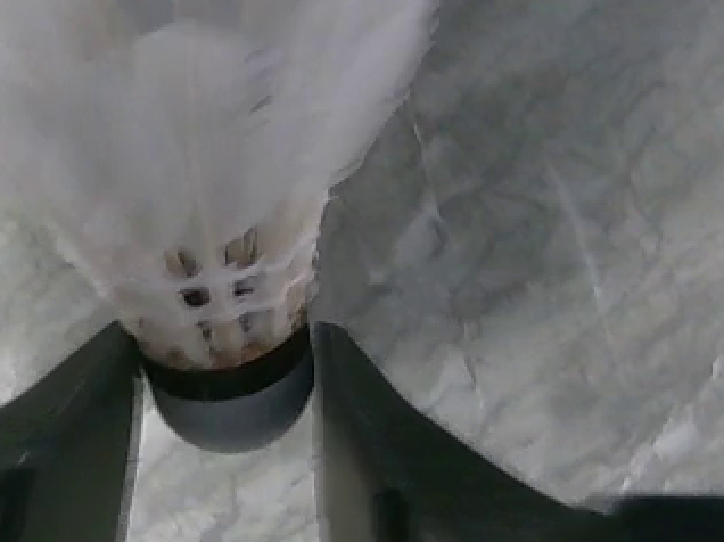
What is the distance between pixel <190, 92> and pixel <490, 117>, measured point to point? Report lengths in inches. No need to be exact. They're about 2 in apart.
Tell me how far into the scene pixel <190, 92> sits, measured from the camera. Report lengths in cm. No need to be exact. The camera is 11 cm from pixel <190, 92>.
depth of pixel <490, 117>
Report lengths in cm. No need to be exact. About 15 cm from the camera.
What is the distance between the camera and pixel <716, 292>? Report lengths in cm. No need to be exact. Approximately 17 cm.
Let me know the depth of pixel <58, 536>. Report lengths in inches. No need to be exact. Estimated at 3 in.
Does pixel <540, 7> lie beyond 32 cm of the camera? no
